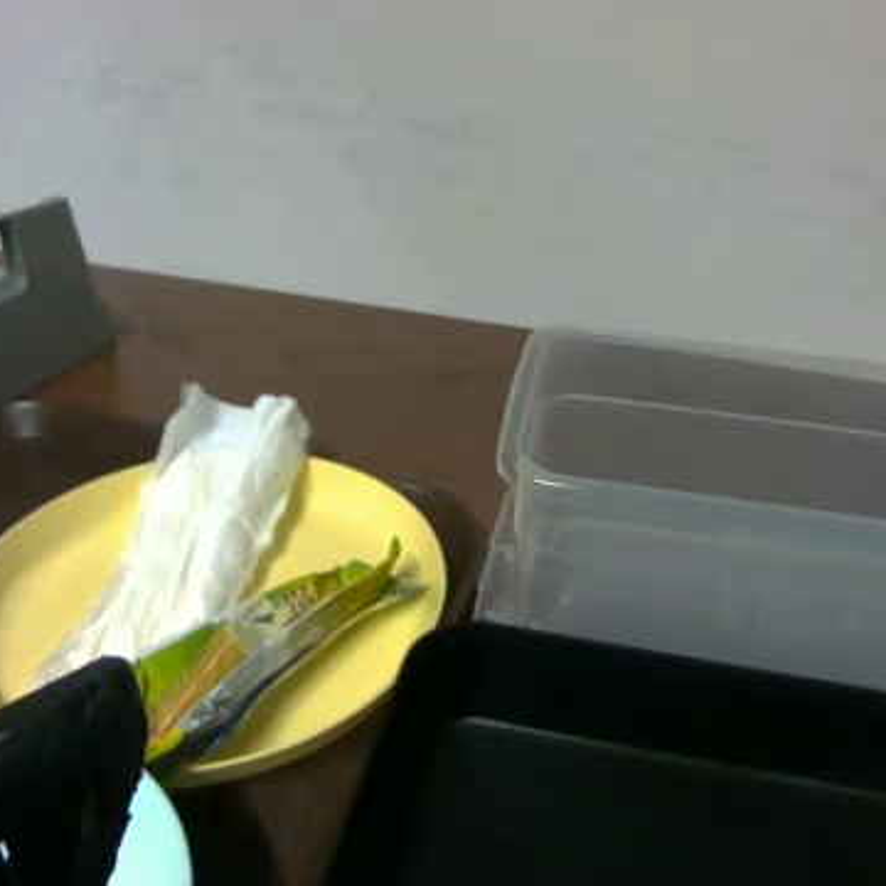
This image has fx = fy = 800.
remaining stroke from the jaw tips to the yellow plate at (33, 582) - 7.8 in.
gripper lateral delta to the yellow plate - Left by 8.0 in.
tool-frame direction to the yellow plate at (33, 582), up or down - Down.
